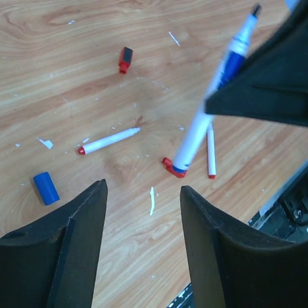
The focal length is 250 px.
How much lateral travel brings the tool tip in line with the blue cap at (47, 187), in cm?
About 9.4 cm left, I think.
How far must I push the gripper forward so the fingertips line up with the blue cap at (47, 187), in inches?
1.9 in.
